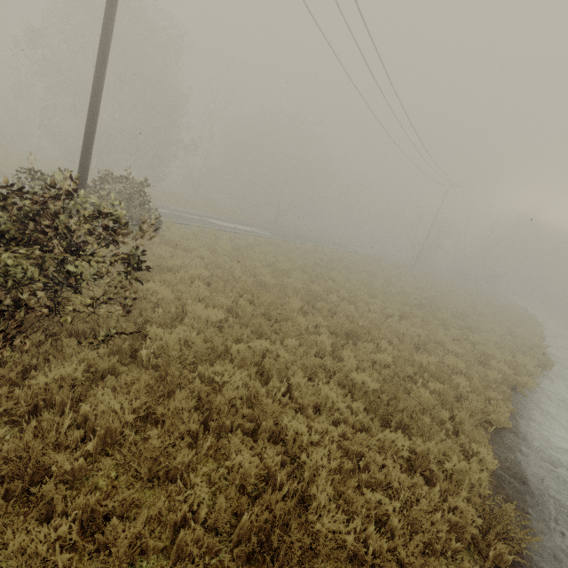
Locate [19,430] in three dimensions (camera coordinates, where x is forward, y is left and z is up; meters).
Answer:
(3.64, 3.38, -1.88)

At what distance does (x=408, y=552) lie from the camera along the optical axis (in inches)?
125

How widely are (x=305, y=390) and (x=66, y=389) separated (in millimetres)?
3981

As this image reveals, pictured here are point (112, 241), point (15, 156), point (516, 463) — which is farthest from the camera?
point (15, 156)

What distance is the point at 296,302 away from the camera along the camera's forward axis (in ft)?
34.1

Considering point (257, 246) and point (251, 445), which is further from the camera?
point (257, 246)

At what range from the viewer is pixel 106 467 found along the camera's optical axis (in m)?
3.52

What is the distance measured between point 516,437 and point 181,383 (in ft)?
27.0

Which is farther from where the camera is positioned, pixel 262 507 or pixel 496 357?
pixel 496 357

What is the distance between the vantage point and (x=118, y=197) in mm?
10914

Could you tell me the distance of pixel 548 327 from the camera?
29516mm

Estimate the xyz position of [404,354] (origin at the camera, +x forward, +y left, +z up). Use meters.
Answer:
(8.89, -3.76, -2.21)

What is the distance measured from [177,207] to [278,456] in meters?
25.4

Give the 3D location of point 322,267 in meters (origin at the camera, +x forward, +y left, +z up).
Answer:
(19.23, -2.61, 1.11)

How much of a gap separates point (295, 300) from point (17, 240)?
768 centimetres

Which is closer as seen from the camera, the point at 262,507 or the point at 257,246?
the point at 262,507

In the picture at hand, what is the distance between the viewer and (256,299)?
955cm

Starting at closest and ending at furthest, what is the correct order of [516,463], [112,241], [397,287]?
[112,241]
[516,463]
[397,287]

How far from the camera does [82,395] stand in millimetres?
4422
